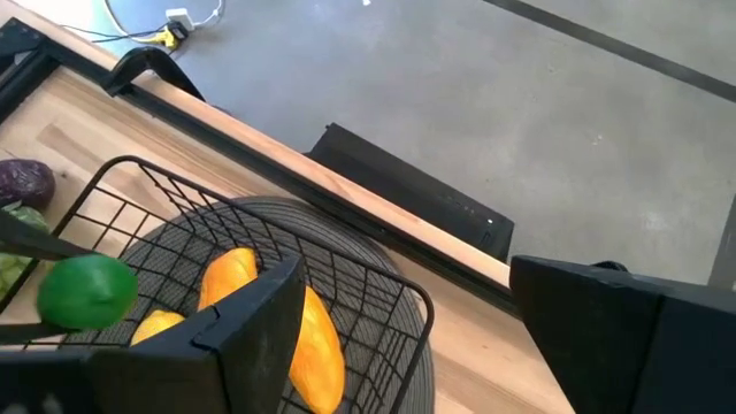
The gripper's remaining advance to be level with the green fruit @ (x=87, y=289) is 12 centimetres.
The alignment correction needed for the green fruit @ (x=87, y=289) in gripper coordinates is 20 centimetres left and 8 centimetres down.
